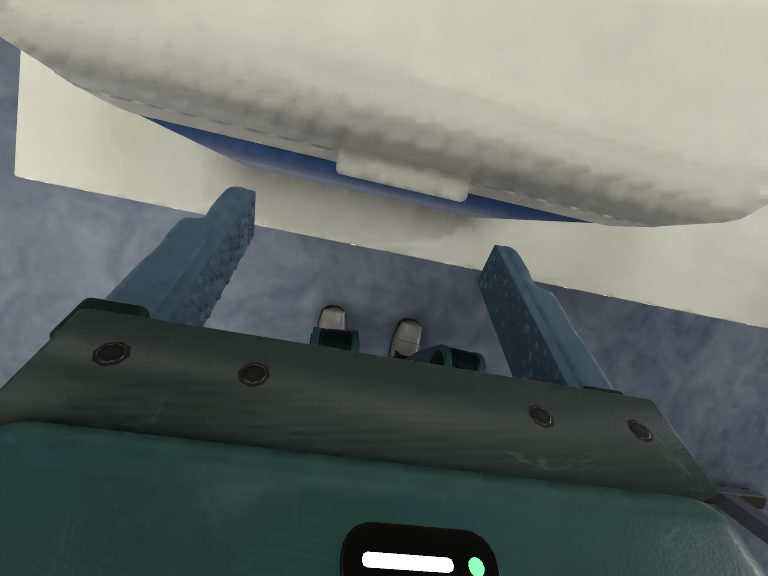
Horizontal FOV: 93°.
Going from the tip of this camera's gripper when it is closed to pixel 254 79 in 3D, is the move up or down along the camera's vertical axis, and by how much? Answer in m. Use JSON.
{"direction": "up", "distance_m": 0.057}

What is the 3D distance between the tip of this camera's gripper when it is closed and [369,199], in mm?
341

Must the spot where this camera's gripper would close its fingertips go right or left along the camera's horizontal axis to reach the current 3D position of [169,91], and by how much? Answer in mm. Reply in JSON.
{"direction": "left", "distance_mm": 84}

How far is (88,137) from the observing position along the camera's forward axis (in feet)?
1.40

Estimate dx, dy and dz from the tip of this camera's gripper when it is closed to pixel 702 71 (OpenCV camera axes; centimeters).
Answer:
(13.7, -7.1, 0.3)

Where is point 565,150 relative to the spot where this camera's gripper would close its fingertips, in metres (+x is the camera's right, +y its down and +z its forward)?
(0.079, -0.038, 0.002)

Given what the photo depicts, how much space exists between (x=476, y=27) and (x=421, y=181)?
6.7 cm

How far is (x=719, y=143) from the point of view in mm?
162

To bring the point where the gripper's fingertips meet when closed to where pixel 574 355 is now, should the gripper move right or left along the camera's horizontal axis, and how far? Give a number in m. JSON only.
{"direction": "right", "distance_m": 0.057}

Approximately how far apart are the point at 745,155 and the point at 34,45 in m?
0.29

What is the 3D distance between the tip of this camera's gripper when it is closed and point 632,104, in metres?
0.12

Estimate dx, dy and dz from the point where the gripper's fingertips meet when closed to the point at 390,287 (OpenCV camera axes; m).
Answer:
(0.025, 0.018, 1.091)

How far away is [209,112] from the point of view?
168 millimetres

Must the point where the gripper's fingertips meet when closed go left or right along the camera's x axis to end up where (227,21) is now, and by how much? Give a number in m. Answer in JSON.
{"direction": "left", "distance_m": 0.052}

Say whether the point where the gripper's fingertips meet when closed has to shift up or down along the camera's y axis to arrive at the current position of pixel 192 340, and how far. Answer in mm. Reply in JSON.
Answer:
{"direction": "down", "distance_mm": 29}

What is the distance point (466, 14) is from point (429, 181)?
70mm

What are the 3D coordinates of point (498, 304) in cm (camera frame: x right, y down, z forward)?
(4.3, 0.6, 13.8)

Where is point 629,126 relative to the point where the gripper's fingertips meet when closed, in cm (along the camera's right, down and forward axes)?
(10.7, -4.8, 0.4)

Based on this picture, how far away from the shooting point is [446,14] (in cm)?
13.8

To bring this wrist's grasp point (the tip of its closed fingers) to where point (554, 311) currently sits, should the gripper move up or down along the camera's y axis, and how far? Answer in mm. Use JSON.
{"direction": "down", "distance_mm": 28}
